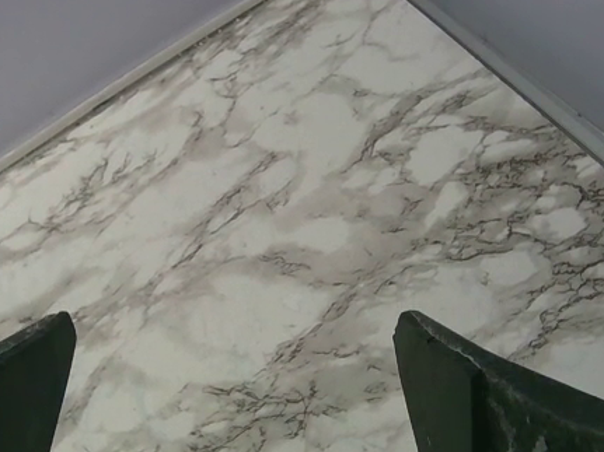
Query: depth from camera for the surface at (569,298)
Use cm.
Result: The surface at (569,298) sits about 32.8 centimetres away.
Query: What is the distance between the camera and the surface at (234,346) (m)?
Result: I'd estimate 0.376 metres.
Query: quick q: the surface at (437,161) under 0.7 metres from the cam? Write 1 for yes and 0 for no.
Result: 1
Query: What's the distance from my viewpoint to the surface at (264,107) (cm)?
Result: 49.3 centimetres from the camera.
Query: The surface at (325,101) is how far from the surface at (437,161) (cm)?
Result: It comes to 11.8 centimetres.
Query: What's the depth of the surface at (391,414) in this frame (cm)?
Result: Somewhere near 32.2 centimetres.
